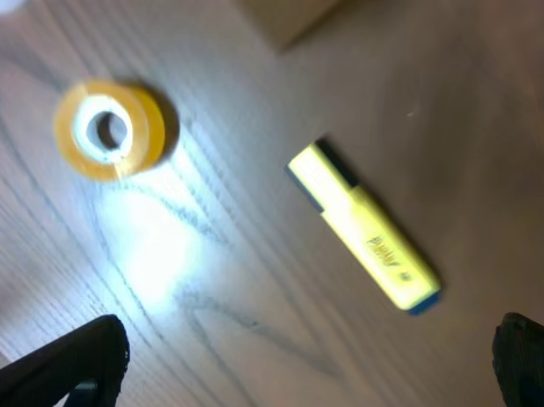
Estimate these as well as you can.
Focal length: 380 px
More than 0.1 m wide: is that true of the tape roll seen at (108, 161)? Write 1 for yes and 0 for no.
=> 0
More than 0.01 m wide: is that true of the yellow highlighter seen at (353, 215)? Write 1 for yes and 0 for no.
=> 1
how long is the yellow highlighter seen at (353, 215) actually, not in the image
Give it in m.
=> 0.12 m
